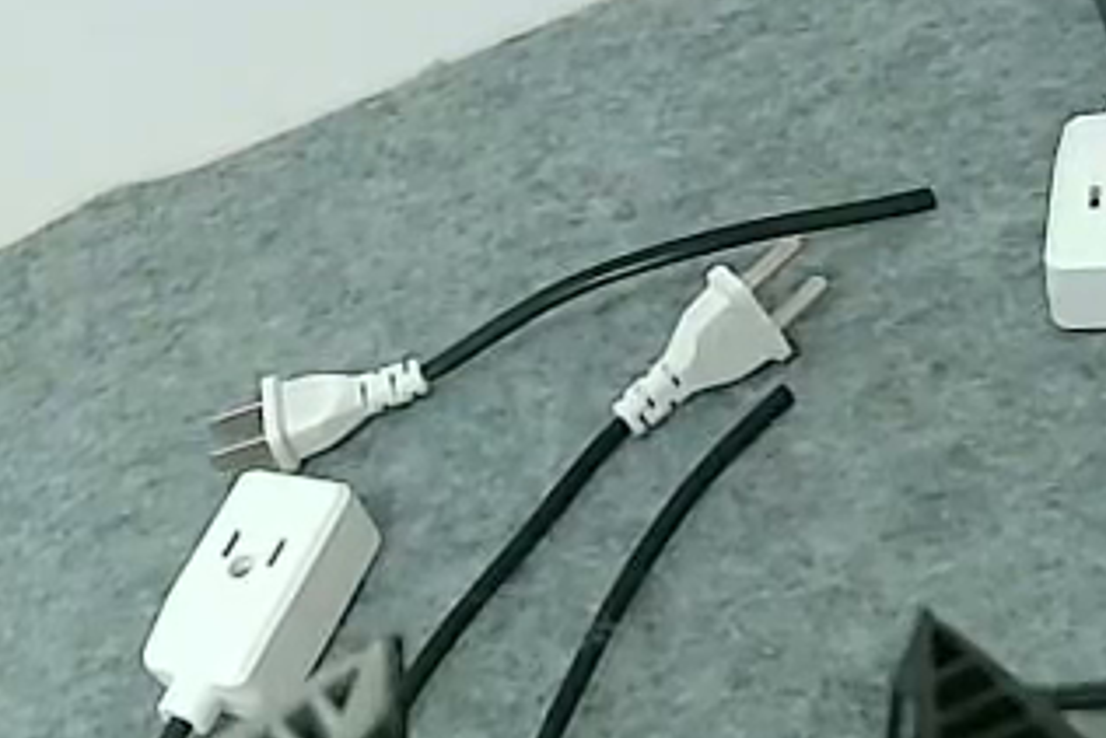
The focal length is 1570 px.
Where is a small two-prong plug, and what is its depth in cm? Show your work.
Pixel: (729, 334)
Edge pixels: (694, 298), (736, 379)
Apparent size = sqrt((736 - 694)^2 + (379 - 298)^2) = 91 px
True size ≈ 2.0 cm
Distance = focal length * true size / apparent size = 1570 * 2.0 / 91 = 34.5 cm
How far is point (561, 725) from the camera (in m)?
0.288
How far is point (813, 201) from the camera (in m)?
0.380
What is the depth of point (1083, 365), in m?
0.317
